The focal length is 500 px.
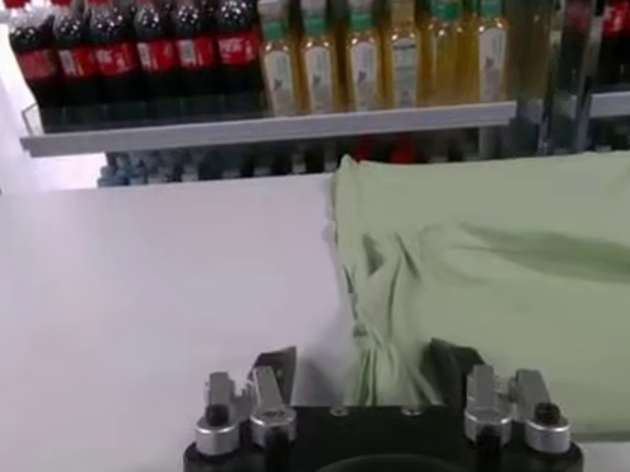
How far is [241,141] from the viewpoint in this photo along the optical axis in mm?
901

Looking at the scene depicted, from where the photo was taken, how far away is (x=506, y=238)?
0.30 m

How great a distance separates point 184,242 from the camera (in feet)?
1.15

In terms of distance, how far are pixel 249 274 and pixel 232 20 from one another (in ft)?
2.15

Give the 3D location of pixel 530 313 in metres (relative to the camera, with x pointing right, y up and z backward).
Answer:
(0.116, -0.042, -0.262)

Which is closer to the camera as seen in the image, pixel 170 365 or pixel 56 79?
pixel 170 365

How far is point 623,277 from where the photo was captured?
0.28 metres

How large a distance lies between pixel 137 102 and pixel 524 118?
67.5cm

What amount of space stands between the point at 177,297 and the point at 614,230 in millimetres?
272

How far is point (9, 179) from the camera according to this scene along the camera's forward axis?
176.3cm

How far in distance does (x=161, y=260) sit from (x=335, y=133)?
0.60 meters

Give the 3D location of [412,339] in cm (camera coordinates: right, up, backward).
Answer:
(5.1, -5.4, -25.7)

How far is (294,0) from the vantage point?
89.8 centimetres

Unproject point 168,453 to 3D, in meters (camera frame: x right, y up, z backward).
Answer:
(-0.058, -0.086, -0.198)

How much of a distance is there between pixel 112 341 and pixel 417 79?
2.393ft

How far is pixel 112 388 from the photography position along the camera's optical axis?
23.4cm

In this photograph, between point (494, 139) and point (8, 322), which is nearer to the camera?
point (8, 322)

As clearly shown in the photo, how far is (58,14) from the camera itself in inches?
33.85

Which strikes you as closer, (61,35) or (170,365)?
(170,365)

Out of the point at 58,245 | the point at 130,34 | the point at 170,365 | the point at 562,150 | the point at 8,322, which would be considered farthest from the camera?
the point at 130,34

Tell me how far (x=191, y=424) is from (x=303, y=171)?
0.87 m

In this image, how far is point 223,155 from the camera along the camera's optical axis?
114.1 cm

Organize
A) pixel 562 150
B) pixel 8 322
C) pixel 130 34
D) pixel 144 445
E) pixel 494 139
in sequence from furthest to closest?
1. pixel 494 139
2. pixel 130 34
3. pixel 562 150
4. pixel 8 322
5. pixel 144 445
